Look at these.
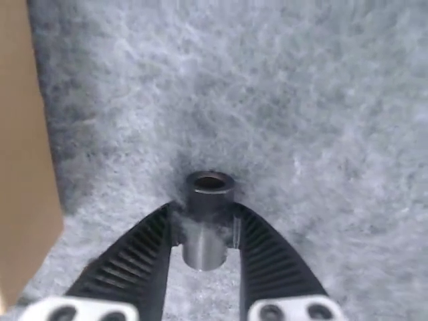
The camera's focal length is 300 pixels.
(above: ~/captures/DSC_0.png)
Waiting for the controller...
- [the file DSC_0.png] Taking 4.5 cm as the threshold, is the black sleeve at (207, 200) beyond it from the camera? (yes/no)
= Yes.
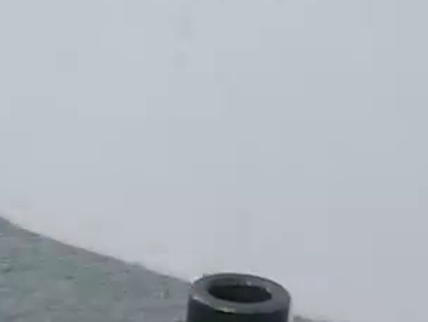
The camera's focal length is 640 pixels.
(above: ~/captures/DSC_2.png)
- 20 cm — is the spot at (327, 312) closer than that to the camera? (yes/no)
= No.
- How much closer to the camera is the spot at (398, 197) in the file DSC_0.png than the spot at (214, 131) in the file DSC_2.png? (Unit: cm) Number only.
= 24.7
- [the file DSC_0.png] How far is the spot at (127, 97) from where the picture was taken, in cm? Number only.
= 10.2
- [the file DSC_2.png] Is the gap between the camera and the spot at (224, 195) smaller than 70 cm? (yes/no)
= Yes.
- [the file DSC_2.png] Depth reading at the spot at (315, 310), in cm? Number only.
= 36.7
